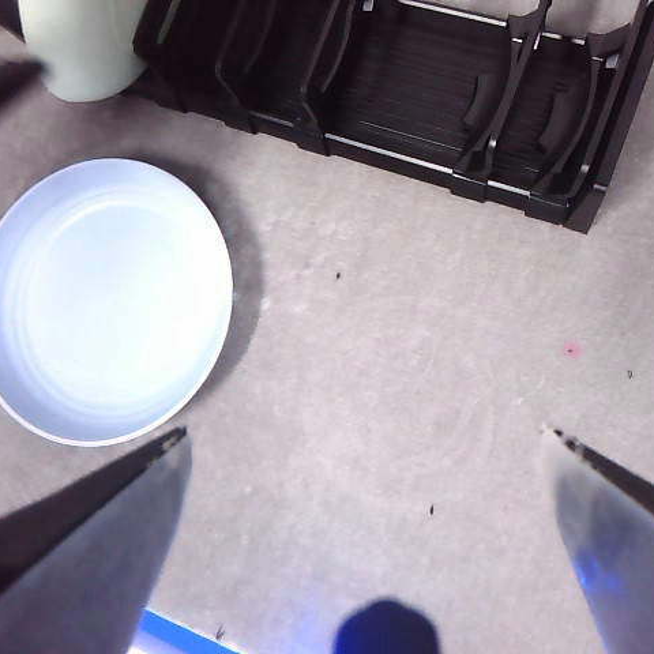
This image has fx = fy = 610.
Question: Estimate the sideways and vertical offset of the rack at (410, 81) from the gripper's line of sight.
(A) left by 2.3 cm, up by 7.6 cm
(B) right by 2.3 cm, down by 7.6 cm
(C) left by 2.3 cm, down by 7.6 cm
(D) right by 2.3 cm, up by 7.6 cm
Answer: (D) right by 2.3 cm, up by 7.6 cm

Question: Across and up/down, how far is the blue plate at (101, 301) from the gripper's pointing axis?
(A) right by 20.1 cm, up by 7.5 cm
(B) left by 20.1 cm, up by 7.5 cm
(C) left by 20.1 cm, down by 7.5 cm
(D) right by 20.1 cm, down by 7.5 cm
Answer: (C) left by 20.1 cm, down by 7.5 cm

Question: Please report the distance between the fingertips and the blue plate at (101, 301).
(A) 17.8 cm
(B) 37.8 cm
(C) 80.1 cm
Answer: (B) 37.8 cm

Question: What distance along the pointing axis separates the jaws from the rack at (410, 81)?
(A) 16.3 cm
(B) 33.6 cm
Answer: (B) 33.6 cm

